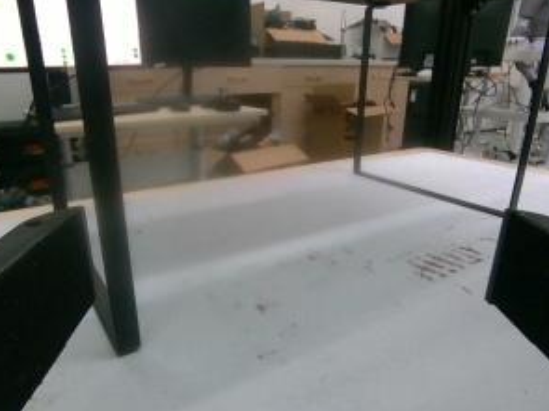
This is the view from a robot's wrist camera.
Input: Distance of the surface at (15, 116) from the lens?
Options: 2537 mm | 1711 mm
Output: 2537 mm
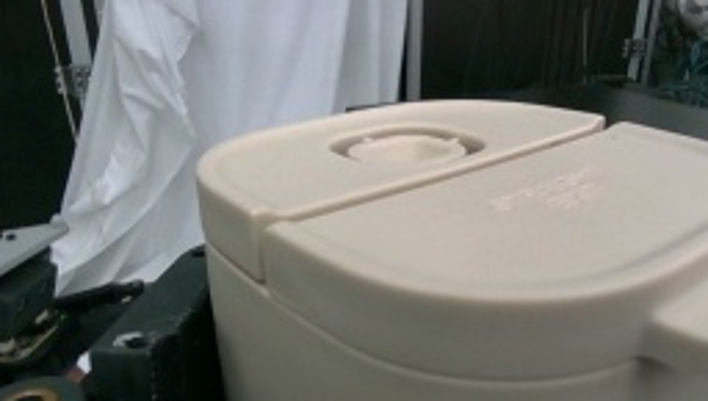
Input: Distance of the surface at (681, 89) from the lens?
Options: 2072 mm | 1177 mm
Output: 2072 mm
